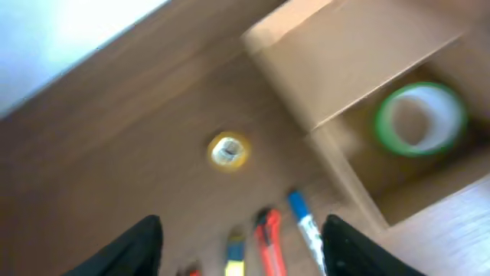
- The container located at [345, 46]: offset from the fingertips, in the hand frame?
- Relative to the jaws and in their own frame, the container located at [345, 46] is 12.1 centimeters right, 4.1 centimeters up and 24.7 centimeters forward.
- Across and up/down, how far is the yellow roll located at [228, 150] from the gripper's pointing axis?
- To line the gripper up with the yellow roll located at [228, 150] in its own frame, it should move 2.6 centimeters left and 11.3 centimeters down.
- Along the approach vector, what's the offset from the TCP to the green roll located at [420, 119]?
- The remaining forward travel before the fingers are even with the green roll located at [420, 119] is 25.9 centimeters.
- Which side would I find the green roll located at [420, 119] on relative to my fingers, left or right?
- Relative to the gripper, the green roll located at [420, 119] is on the right.
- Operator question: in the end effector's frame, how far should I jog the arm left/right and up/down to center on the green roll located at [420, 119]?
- In the gripper frame, pointing the fingers straight at the green roll located at [420, 119] calls for a shift of 25.1 centimeters right and 5.8 centimeters down.
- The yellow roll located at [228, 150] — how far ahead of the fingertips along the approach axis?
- The approach depth from the fingertips to the yellow roll located at [228, 150] is about 26.6 centimeters.
